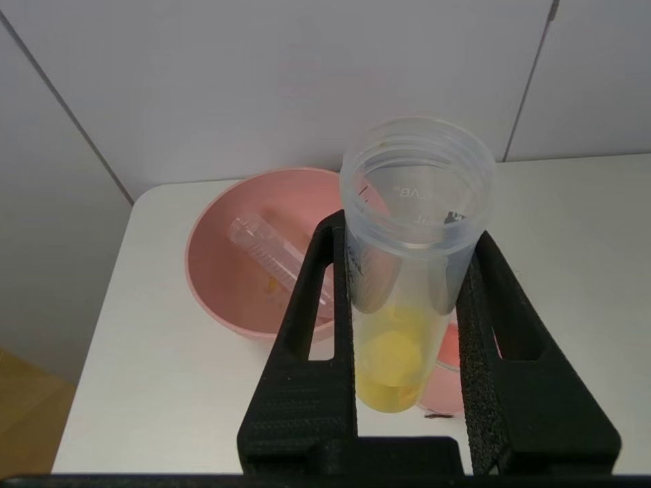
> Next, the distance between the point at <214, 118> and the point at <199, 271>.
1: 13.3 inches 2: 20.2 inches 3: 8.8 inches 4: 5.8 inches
4
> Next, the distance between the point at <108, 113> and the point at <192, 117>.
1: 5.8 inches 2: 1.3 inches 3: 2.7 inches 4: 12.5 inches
3
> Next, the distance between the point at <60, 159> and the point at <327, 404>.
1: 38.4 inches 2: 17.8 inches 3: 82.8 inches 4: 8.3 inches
2
